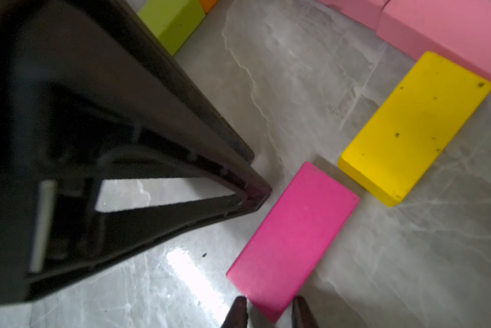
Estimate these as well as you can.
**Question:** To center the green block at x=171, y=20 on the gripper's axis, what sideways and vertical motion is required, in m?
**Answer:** Left: 0.06 meters and up: 0.11 meters

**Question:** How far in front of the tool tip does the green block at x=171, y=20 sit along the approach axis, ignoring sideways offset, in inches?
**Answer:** 4 inches

